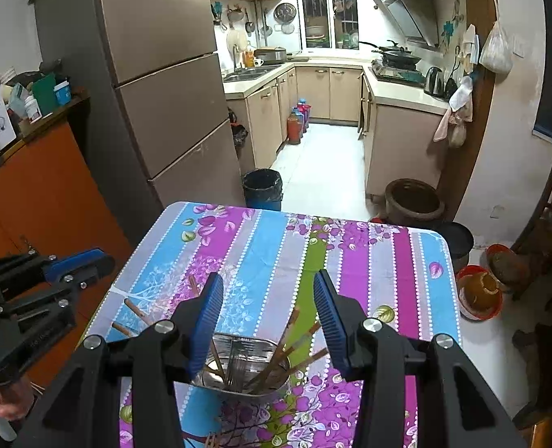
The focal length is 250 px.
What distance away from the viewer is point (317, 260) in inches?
21.03

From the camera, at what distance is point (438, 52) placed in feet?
4.078

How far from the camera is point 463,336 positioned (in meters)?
0.959

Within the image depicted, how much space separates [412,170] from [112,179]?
171.6cm

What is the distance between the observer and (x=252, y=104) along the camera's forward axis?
158.7 centimetres

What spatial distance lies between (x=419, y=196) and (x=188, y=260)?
1.453 m

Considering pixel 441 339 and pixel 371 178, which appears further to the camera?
pixel 371 178

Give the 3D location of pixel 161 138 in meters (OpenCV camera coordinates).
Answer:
(-0.404, -0.302, 0.788)

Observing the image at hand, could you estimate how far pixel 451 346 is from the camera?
0.064m

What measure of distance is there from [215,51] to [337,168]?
1524mm

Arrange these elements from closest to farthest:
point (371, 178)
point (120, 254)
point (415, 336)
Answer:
point (415, 336)
point (120, 254)
point (371, 178)

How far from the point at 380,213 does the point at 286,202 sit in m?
0.704

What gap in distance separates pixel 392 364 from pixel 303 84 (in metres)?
3.066

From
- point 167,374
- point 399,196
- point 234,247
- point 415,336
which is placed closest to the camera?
point 167,374

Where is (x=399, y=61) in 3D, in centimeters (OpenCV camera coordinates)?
(96.9, -124.9, 147.0)

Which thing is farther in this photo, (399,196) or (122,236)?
(399,196)

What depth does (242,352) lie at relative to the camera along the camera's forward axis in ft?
1.079

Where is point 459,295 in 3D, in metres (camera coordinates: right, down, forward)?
(1.023, 0.402, 1.074)

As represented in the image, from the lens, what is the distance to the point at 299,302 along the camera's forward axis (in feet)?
1.523

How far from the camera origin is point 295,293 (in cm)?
48.0

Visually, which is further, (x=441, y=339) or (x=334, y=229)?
(x=334, y=229)

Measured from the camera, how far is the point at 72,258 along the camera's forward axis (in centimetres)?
15.1

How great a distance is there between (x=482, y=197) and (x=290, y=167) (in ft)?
5.274
